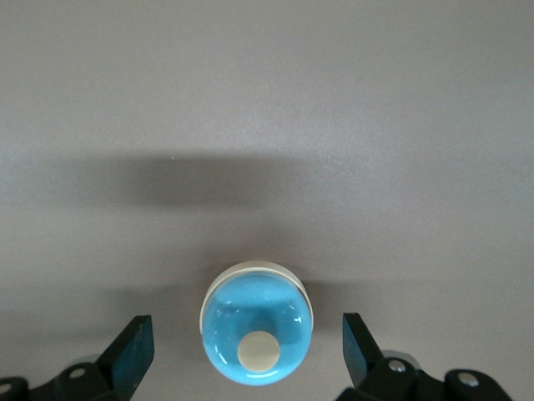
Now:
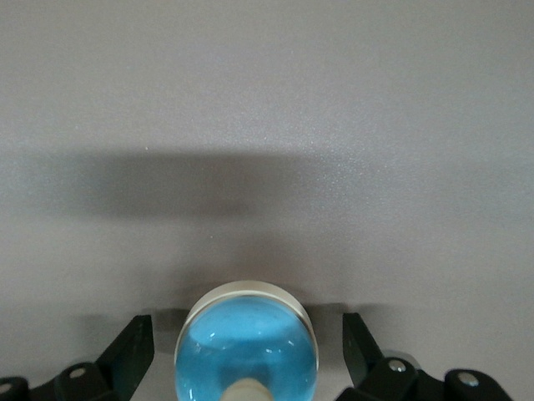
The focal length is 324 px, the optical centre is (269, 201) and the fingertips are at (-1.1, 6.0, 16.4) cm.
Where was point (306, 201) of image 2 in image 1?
[300, 196]
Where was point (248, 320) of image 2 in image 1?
[257, 289]
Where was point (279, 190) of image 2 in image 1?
[278, 188]
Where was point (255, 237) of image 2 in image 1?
[260, 226]
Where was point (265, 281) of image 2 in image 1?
[271, 261]
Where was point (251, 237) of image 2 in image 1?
[257, 226]
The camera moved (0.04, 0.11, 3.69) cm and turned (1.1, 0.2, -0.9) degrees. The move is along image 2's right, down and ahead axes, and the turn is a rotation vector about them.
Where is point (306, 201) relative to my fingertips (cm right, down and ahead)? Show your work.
Match in image 1: (300, 196)
Lens distortion: small
With the camera's turn undone = (300, 196) rotated by (-1.1, -0.2, 0.9) degrees = (299, 203)
Disparity in x = 299 − 306 = -7 px, too small to triangulate
Estimated depth ≈ 15.0 cm
Right of the camera = (x − centre x) × depth ÷ focal length = (306 − 269) × 15.0 ÷ 324 = 1.7 cm
Down from the camera = (y − centre y) × depth ÷ focal length = (201 − 201) × 15.0 ÷ 324 = 0.0 cm
Offset = (right, down, depth) − fingertips = (1.7, 0.0, 15.0) − (-1.1, 6.0, 16.4) = (2.8, -6.0, -1.4) cm
Would the fingertips close on that exact spot? no
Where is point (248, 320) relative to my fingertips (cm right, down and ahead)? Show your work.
Match in image 1: (257, 289)
Lens distortion: small
With the camera's turn undone = (257, 289) rotated by (-1.1, -0.2, 0.9) degrees = (254, 296)
Disparity in y = 296 − 320 = -24 px
Pixels from centre = 296 − 201 = 95 px
Depth = (focal length × move down − pixels from centre × move ahead) ÷ disparity = (324 × 0.11 − 95 × 3.69) ÷ (-24) = (35.64 − 350.55) ÷ (-24) = -314.91 ÷ (-24) = 13.1 cm
Right of the camera = (x − centre x) × depth ÷ focal length = (248 − 269) × 13.1 ÷ 324 = -0.8 cm
Down from the camera = (y − centre y) × depth ÷ focal length = (320 − 201) × 13.1 ÷ 324 = 4.8 cm
Offset = (right, down, depth) − fingertips = (-0.8, 4.8, 13.1) − (-1.1, 6.0, 16.4) = (0.3, -1.2, -3.3) cm
Would the fingertips close on that exact spot? maybe
